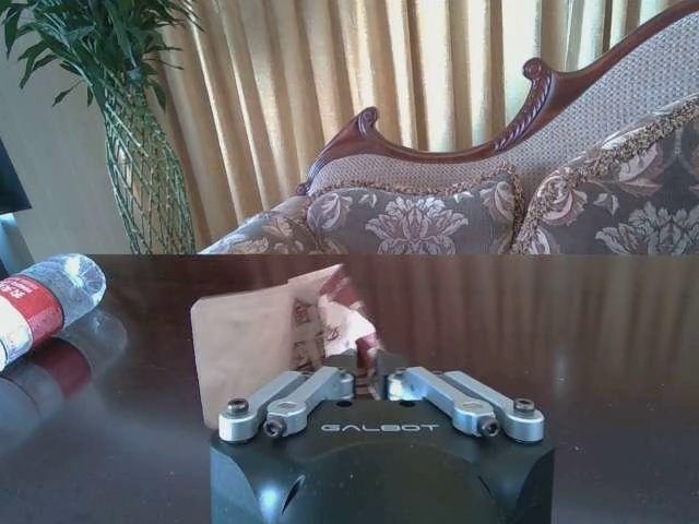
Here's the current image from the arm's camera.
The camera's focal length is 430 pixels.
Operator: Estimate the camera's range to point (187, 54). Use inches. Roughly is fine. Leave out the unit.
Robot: 89
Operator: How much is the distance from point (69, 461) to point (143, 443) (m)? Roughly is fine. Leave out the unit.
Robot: 0.04
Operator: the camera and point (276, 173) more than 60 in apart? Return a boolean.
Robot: true
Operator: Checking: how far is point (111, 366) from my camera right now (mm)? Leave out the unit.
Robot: 319
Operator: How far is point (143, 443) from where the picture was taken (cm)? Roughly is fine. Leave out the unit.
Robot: 24
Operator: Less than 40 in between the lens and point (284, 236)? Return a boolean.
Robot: false
